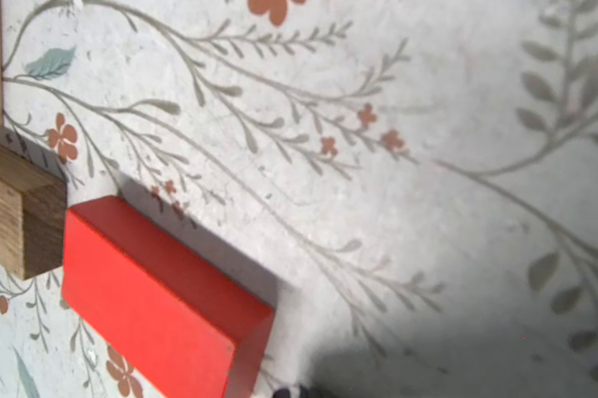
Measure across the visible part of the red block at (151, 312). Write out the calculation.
Physical size ~ 3.2 cm
Edges: (116, 350), (203, 258)
Size in the image = sqrt((203 - 116)**2 + (350 - 258)**2) = 127 px
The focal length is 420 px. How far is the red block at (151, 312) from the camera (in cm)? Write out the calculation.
Depth = focal length * physical size / size in the image = 420 * 3.2 / 127 = 10.6 cm
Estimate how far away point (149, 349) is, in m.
0.10
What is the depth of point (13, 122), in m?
0.15
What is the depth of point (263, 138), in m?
0.10
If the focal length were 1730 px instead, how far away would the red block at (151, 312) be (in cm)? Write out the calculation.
Depth = focal length * physical size / size in the image = 1730 * 3.2 / 127 = 43.6 cm
